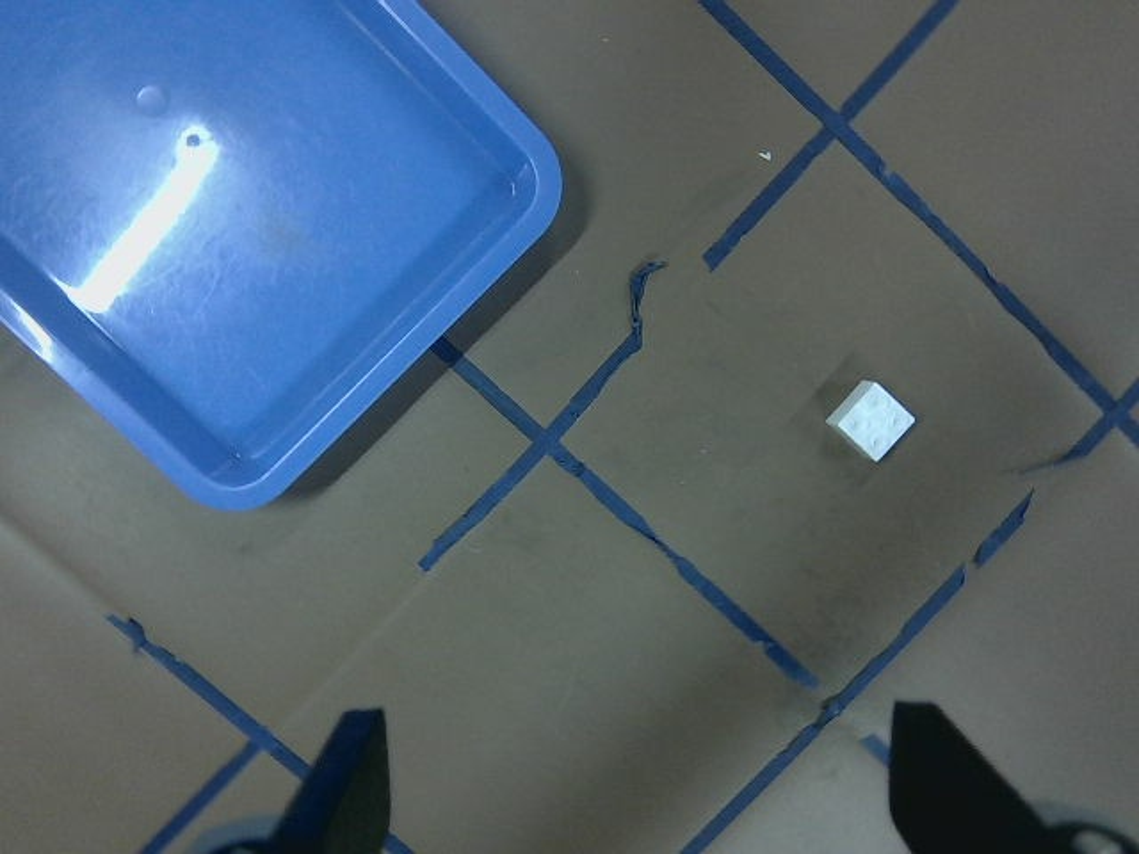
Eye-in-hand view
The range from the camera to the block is 457 mm.
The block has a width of 36 mm.
